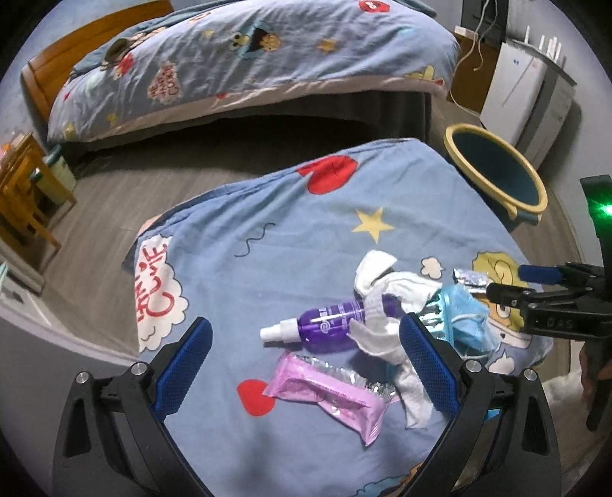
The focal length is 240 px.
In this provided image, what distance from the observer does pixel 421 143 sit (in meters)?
0.370

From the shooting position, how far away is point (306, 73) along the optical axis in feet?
1.431

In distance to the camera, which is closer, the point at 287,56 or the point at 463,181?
the point at 463,181

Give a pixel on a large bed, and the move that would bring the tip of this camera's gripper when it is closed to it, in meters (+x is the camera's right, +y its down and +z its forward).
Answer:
[248, 65], offset (-0.151, -0.526, 0.329)

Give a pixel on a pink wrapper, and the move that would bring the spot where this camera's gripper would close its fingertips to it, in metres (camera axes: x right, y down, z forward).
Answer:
(328, 393), offset (0.019, 0.083, 0.040)

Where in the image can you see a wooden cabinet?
(469,72)

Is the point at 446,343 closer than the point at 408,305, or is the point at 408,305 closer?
the point at 446,343

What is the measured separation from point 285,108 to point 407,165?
0.426 m

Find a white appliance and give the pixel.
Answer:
(523, 95)

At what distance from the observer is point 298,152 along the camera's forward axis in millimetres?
723

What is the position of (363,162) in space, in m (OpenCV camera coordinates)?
(0.087, -0.138, 0.334)

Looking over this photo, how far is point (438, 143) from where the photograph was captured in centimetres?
78.0

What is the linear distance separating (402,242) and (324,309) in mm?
136

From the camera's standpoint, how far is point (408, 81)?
0.341 m

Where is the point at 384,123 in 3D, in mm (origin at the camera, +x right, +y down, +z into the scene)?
(208, -345, 536)

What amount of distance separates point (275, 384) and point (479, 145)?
0.611 m

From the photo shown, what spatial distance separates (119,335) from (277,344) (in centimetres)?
51.0

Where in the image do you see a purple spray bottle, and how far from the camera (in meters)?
[325, 325], 0.197 meters

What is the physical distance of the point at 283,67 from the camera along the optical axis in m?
0.447

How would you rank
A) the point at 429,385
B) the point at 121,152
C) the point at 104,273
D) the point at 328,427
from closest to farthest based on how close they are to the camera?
the point at 429,385, the point at 328,427, the point at 104,273, the point at 121,152

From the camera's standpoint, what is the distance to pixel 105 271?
0.527 metres

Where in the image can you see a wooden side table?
(18, 190)

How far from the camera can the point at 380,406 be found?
0.160 meters
